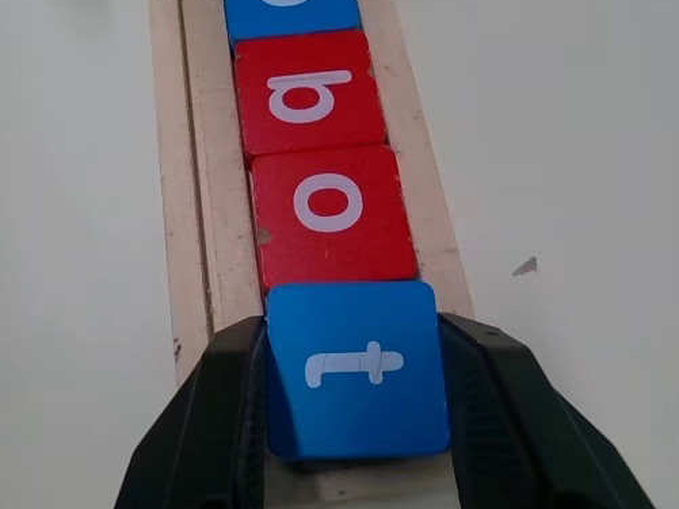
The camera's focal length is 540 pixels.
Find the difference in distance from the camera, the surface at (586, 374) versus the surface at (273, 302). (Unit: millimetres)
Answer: About 23 mm
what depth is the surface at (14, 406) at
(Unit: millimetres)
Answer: About 102 mm
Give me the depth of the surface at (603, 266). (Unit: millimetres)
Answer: About 123 mm
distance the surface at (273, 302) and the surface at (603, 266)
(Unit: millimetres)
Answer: About 78 mm
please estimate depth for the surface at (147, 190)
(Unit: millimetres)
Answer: About 122 mm
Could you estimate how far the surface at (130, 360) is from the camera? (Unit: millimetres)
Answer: About 108 mm
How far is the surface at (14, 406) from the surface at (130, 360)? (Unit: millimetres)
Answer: About 25 mm
